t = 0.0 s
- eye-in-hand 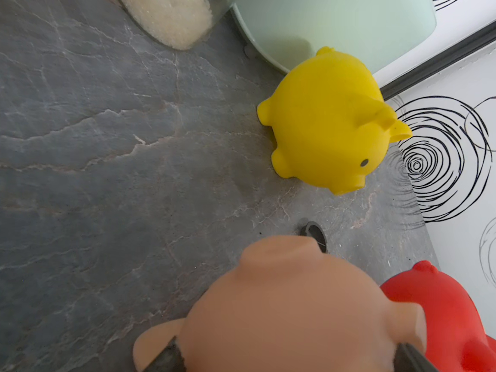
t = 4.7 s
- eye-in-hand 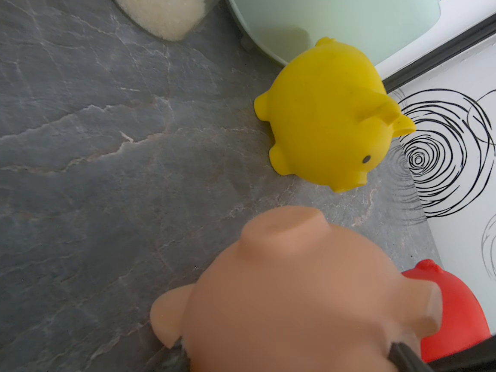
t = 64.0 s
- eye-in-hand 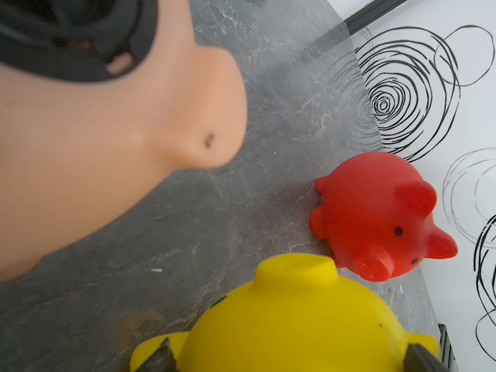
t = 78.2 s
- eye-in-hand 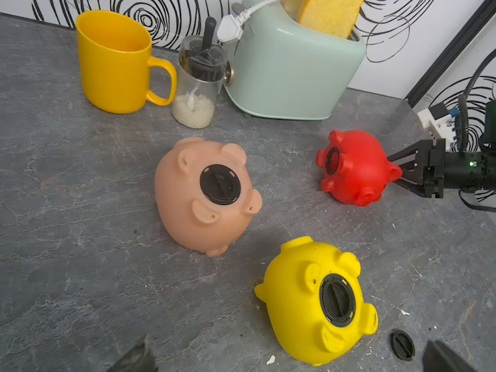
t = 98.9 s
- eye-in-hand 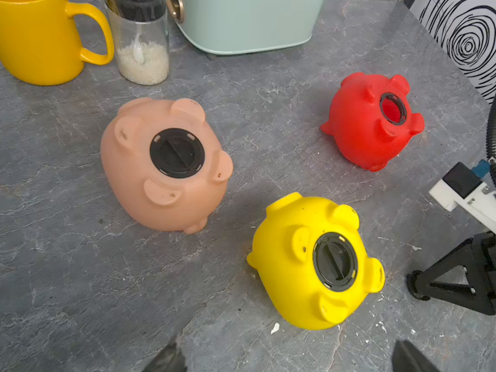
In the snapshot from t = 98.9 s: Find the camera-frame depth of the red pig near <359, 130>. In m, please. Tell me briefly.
The camera is 0.362 m from the red pig near <359, 130>.
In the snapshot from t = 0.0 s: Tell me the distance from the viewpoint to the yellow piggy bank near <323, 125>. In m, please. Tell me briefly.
0.230 m.
